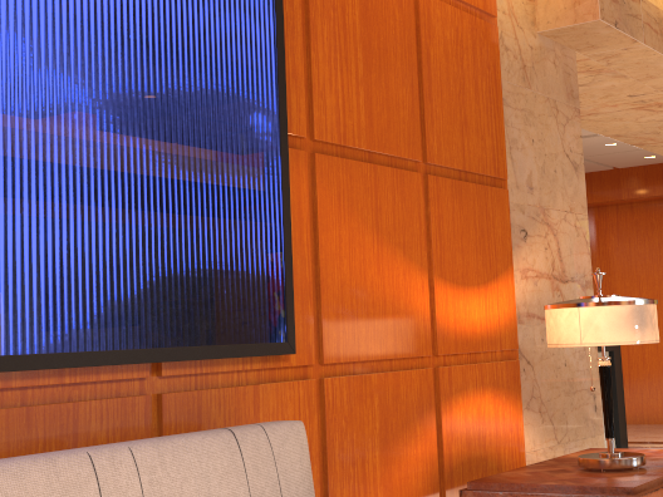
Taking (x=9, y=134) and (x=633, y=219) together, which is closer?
(x=9, y=134)

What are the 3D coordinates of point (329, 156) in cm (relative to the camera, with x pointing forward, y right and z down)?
(406, -1, -34)

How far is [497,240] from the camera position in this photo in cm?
511

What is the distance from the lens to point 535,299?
549 cm

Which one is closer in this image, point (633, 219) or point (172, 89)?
point (172, 89)

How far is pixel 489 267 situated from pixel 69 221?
2487 millimetres

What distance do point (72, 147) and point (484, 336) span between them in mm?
2449

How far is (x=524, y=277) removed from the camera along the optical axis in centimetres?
541

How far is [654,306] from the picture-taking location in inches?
174

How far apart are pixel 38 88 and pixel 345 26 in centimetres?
160

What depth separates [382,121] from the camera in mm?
4380

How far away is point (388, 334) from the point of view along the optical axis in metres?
4.29

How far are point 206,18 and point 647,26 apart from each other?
353 cm

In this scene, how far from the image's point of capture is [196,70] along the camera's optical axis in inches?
135

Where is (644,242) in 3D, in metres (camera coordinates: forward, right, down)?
(13.42, 3.82, -0.07)

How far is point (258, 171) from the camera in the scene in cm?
363

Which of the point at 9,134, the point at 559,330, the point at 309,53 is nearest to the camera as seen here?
the point at 9,134

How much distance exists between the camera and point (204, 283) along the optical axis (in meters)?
3.38

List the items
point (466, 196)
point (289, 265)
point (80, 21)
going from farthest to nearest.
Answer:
point (466, 196) → point (289, 265) → point (80, 21)

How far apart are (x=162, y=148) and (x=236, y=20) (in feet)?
1.92

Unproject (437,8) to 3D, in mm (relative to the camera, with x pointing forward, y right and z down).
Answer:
(4832, 467, -1059)

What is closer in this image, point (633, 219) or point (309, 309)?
point (309, 309)

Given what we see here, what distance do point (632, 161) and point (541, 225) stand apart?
6621mm
